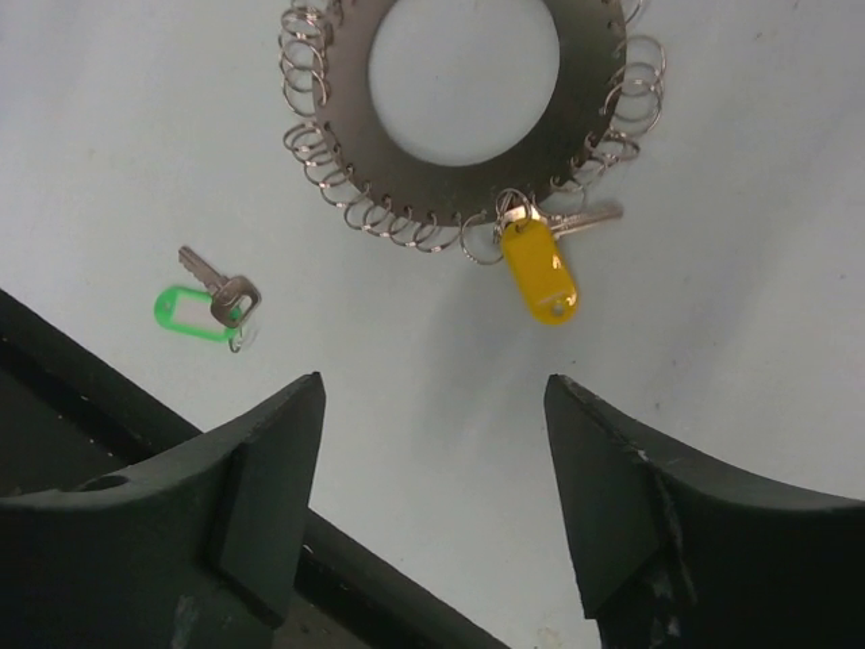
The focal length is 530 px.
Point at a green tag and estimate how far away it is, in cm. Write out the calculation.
Position in the image: (181, 310)
Edges: (191, 334), (202, 291)
Apparent size = √((202 - 191)² + (334 - 291)²) = 44 px
Real size ≈ 2.3 cm
Distance = focal length × real size / apparent size = 530 × 2.3 / 44 = 27.7 cm
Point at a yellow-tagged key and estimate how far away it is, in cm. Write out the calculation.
Position in the image: (548, 287)
Edges: (517, 221), (564, 322)
Apparent size = √((564 - 517)² + (322 - 221)²) = 111 px
Real size ≈ 4.9 cm
Distance = focal length × real size / apparent size = 530 × 4.9 / 111 = 23.4 cm
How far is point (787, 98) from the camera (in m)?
0.211
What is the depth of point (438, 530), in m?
0.258
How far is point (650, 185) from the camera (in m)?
0.224
